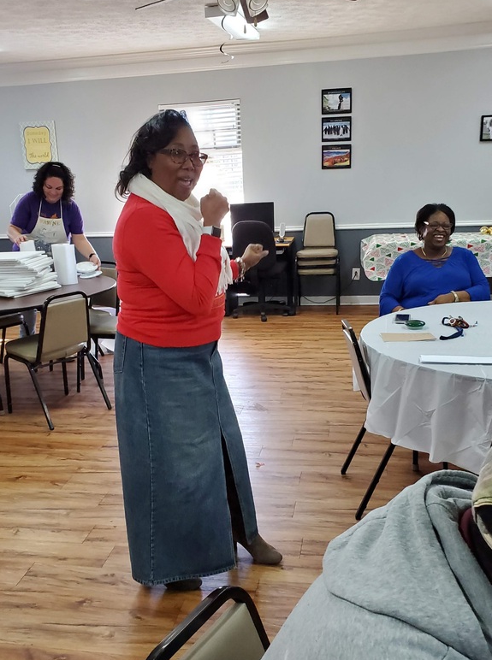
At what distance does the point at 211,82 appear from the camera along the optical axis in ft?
21.6

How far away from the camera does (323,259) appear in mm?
6413

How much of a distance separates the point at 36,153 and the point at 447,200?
4.65 meters

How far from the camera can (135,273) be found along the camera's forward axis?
1.75 meters

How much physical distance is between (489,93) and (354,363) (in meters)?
4.88

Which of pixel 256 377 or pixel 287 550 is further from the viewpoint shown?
pixel 256 377

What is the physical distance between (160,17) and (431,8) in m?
2.25

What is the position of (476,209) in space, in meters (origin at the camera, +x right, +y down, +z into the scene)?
(2.42, -1.26, 6.47)

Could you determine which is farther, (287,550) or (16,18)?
(16,18)

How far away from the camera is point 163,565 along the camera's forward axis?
1.97m

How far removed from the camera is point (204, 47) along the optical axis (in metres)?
6.30

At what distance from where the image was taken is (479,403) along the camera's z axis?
209 centimetres

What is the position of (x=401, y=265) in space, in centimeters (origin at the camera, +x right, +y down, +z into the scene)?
(84, -35, 329)

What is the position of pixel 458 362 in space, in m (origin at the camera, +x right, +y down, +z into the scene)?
(0.77, 0.12, 2.19)

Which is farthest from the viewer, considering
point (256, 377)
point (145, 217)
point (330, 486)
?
point (256, 377)

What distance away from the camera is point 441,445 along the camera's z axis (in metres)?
2.23

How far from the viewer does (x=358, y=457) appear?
3108 millimetres

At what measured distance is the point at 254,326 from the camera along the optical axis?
6092mm

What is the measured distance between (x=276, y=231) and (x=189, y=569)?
17.0 ft

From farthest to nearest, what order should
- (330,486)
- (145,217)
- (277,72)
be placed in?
(277,72) → (330,486) → (145,217)

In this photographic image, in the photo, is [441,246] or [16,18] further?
[16,18]

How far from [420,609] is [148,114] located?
22.5 feet

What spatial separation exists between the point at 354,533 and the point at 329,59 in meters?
6.47
